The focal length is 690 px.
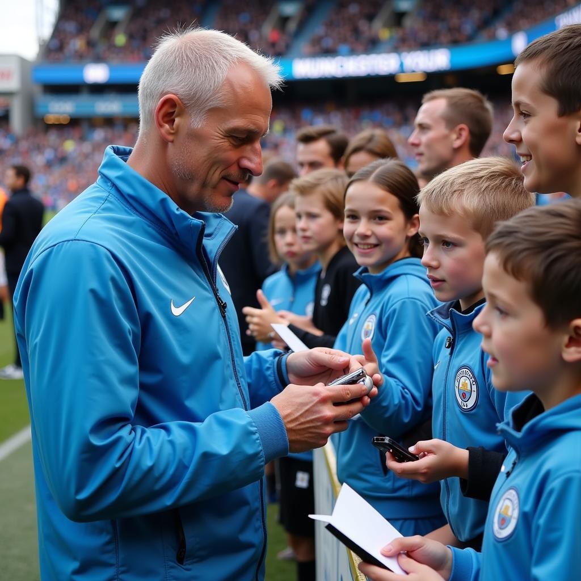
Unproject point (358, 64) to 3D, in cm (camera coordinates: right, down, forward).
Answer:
(325, -1080, 3306)

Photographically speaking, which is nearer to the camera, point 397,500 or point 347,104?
point 397,500

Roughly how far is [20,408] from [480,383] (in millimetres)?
6366

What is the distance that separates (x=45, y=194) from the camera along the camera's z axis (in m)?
33.4

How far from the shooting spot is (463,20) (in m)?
32.2

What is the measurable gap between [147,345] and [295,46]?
37.5m

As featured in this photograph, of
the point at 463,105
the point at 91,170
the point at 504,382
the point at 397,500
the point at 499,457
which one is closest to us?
the point at 504,382

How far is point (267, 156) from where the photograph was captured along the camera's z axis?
22.9ft

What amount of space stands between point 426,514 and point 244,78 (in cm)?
163

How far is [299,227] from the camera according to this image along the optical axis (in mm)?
3885

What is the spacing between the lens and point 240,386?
1934 mm

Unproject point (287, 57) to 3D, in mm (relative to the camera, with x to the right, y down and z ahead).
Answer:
(-130, -11898, 35188)

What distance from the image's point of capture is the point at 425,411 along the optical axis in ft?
8.13

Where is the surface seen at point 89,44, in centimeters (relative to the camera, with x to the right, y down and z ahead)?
(-1150, -1410, 3959)

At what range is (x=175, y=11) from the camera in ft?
128

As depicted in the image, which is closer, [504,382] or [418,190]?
[504,382]

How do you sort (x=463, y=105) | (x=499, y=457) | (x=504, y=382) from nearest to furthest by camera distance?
(x=504, y=382)
(x=499, y=457)
(x=463, y=105)

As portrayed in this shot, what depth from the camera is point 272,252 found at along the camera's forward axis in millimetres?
4582

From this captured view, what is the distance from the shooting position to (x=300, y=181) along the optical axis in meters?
3.93

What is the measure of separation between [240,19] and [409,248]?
37860mm

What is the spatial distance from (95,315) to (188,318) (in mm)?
281

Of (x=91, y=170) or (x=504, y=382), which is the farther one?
(x=91, y=170)

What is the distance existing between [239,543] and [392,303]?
1.06 meters
